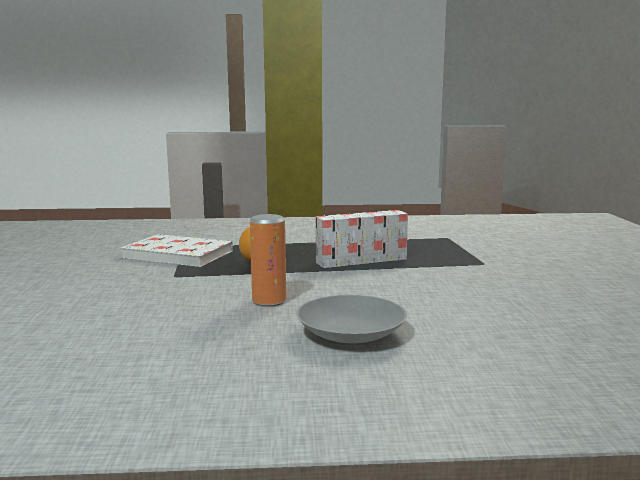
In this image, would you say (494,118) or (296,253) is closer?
(296,253)

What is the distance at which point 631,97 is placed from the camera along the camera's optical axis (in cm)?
442.4

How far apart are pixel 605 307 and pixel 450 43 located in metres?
5.775

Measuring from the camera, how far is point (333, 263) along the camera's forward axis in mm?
1139

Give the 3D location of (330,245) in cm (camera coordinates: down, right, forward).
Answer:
(1.0, 1.9, 112.8)

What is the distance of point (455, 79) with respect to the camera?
6229 mm

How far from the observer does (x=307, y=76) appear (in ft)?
8.647

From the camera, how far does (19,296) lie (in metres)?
0.989

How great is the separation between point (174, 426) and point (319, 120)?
86.42 inches

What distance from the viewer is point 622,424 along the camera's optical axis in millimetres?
608

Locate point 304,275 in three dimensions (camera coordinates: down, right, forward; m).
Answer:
(0.063, -0.027, 1.095)

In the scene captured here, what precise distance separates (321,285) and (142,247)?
391 mm

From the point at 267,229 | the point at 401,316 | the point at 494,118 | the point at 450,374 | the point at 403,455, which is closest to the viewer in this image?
the point at 403,455

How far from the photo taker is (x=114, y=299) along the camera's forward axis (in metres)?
0.973

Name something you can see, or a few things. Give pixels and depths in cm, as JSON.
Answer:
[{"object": "box", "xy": [361, 238], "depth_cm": 114.7}, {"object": "bowl", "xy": [351, 317], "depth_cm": 87.8}]

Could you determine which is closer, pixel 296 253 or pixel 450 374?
pixel 450 374

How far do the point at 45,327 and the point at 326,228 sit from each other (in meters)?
0.491

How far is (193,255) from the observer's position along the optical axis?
3.762ft
